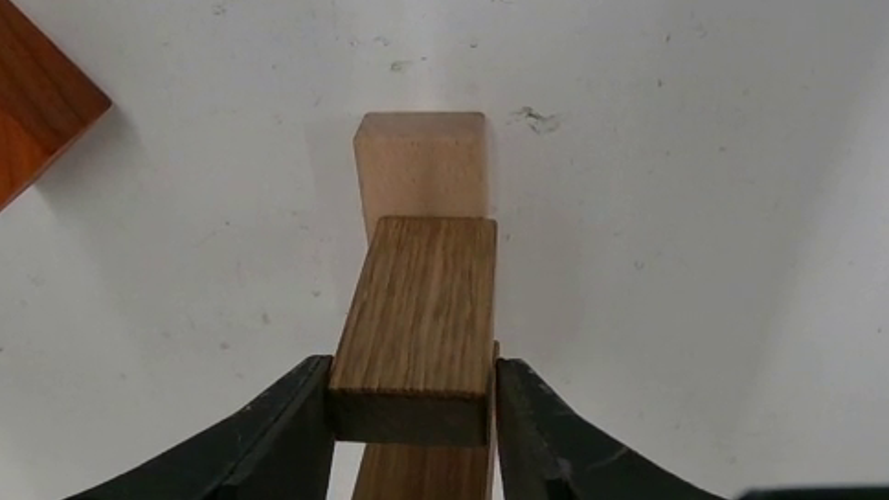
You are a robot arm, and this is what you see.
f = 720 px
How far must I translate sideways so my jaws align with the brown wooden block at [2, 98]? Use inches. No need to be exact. 4 in left.
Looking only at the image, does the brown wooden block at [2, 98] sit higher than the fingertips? Yes.
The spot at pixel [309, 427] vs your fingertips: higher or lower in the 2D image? Lower.
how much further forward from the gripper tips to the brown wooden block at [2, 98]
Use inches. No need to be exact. Approx. 2 in.
